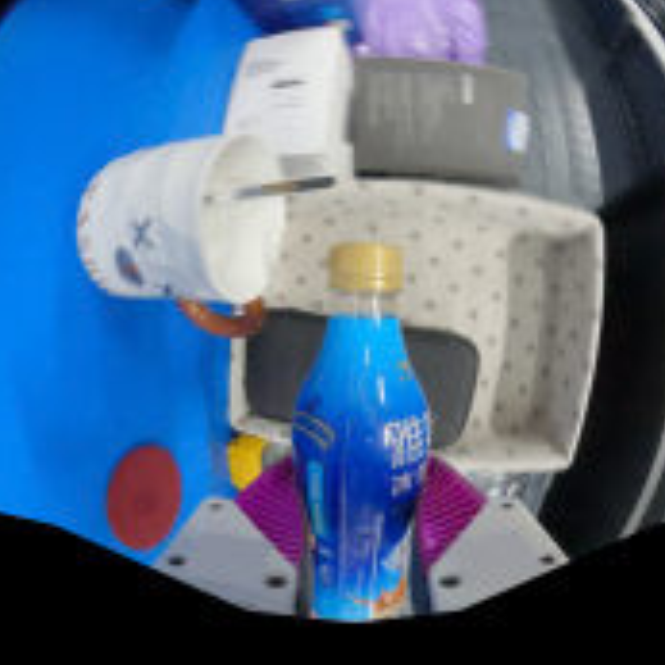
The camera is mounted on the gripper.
- distance from camera to the spot at pixel (486, 121)?
- The depth is 27.4 cm.
- Give the pixel coordinates of a beige tray.
- (501, 294)
- is the yellow cap behind the spot at pixel (186, 74) depth-wise
(yes/no)
- No
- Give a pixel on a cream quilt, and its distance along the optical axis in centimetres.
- I can't spot any cream quilt.
